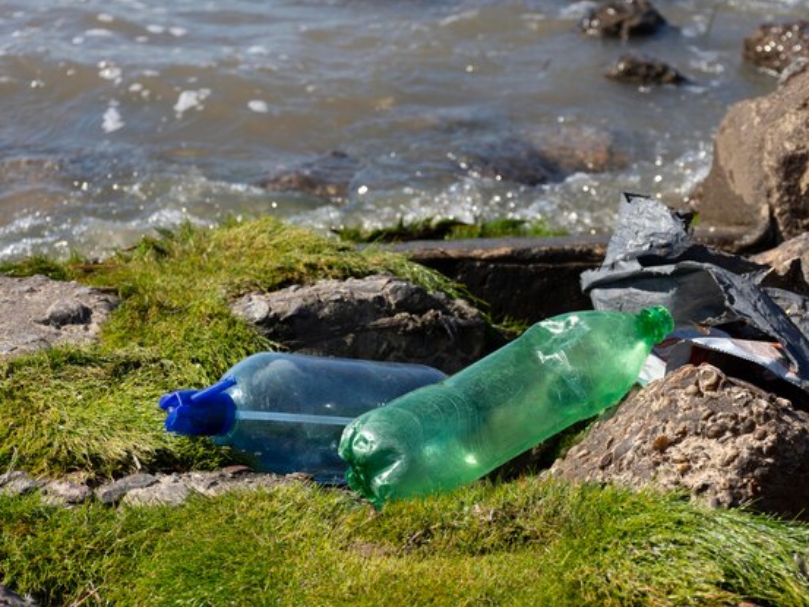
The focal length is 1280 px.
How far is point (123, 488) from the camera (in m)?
3.318
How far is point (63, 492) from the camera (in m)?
3.244
